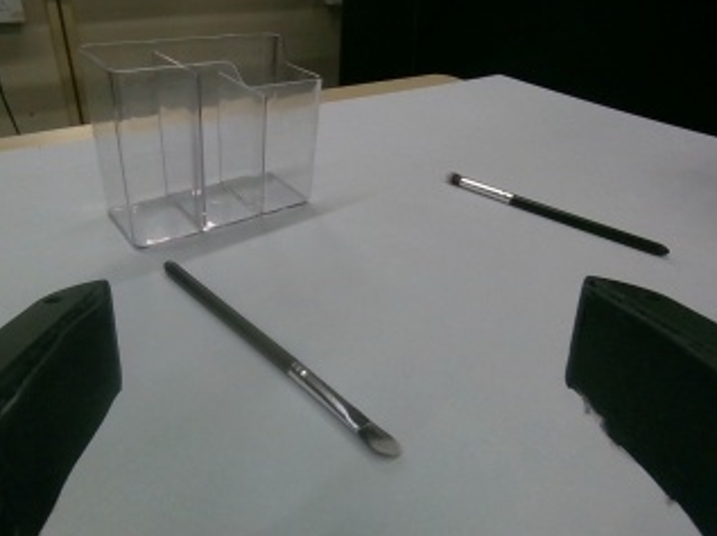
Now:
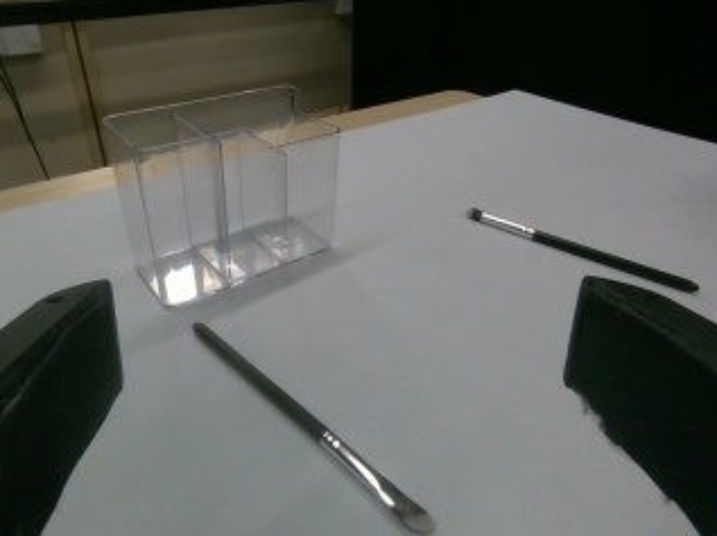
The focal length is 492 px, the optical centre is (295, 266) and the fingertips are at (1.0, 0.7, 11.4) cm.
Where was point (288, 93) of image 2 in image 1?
[271, 42]
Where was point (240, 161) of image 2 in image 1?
[220, 119]
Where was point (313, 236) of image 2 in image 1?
[290, 191]
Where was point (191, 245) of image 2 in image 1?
[166, 192]
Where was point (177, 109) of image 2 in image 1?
[157, 47]
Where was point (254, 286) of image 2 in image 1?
[229, 232]
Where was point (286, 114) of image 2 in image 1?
[268, 70]
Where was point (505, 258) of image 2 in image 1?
[483, 222]
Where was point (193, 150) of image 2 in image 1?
[172, 97]
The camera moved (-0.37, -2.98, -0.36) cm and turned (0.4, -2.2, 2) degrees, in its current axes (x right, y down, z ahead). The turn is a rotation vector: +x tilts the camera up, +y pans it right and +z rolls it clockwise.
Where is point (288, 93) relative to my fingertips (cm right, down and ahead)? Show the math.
Same point in image 1: (271, 42)
Lens distortion: small
With the camera's turn undone = (271, 42) rotated by (-0.4, 2.2, -2) degrees = (282, 47)
Disparity in y = 47 - 93 = -46 px
Pixels from centre = 47 - 266 = -219 px
Depth = (focal length * move down - pixels from centre * move ahead) / disparity = (492 * (-2.98) - (-219) * (-0.36)) / (-46) = (-1466.16 - 78.84) / (-46) = -1545 / (-46) = 33.6 cm
Right of the camera = (x - centre x) * depth / focal length = (288 - 295) * 33.6 / 492 = -0.5 cm
Down from the camera = (y - centre y) * depth / focal length = (93 - 266) * 33.6 / 492 = -11.8 cm
Offset = (right, down, depth) - fingertips = (-0.5, -11.8, 33.6) - (1.0, 0.7, 11.4) = (-1.5, -12.5, 22.2) cm
Between the fingers? no
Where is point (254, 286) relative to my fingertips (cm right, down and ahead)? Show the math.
Same point in image 1: (229, 232)
Lens distortion: small
With the camera's turn undone = (229, 232) rotated by (-0.4, 2.2, -2) degrees = (247, 238)
Disparity in y = 238 - 286 = -48 px
Pixels from centre = 238 - 266 = -28 px
Depth = (focal length * move down - pixels from centre * move ahead) / disparity = (492 * (-2.98) - (-28) * (-0.36)) / (-48) = (-1466.16 - 10.08) / (-48) = -1476.24 / (-48) = 30.8 cm
Right of the camera = (x - centre x) * depth / focal length = (254 - 295) * 30.8 / 492 = -2.6 cm
Down from the camera = (y - centre y) * depth / focal length = (286 - 266) * 30.8 / 492 = 1.3 cm
Offset = (right, down, depth) - fingertips = (-2.6, 1.3, 30.8) - (1.0, 0.7, 11.4) = (-3.6, 0.6, 19.4) cm
Between the fingers? no
